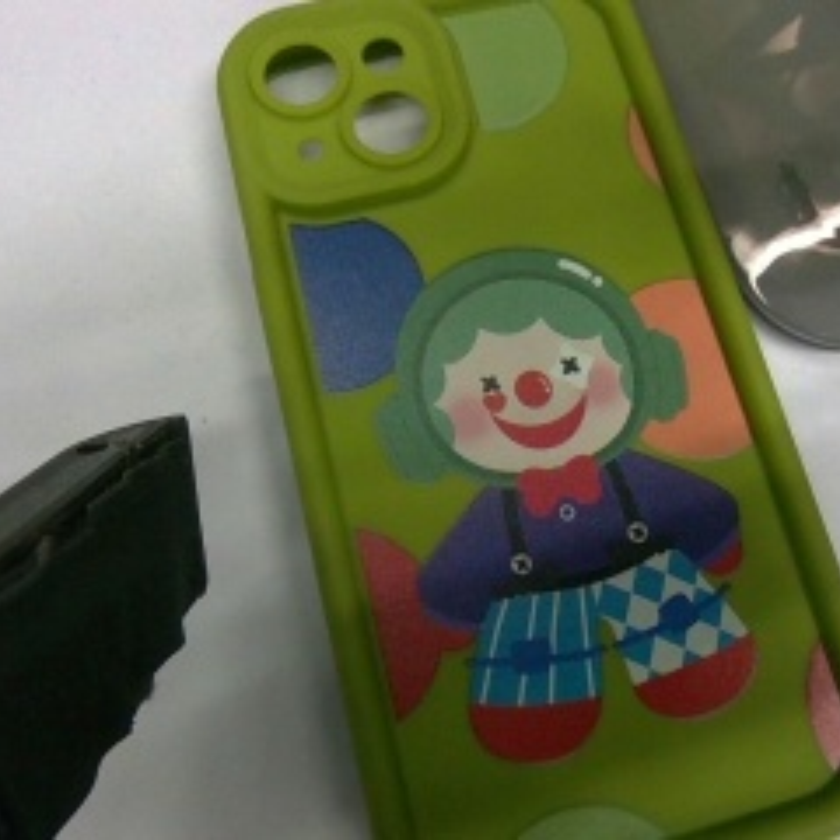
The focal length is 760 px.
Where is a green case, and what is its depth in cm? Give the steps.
Pixel: (603, 656)
Edge pixels: (299, 476), (765, 375)
Size in pixels = √((765 − 299)² + (476 − 375)²) = 477 px
Real size ≈ 7.4 cm
Depth = focal length × real size / size in pixels = 760 × 7.4 / 477 = 11.8 cm
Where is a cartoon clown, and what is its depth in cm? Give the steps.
Pixel: (579, 558)
Edge pixels: (486, 254), (611, 659)
Size in pixels = √((611 − 486)² + (659 − 254)²) = 424 px
Real size ≈ 6.6 cm
Depth = focal length × real size / size in pixels = 760 × 6.6 / 424 = 11.8 cm
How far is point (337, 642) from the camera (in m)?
0.11
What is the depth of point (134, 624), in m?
0.08
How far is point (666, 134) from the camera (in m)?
0.13
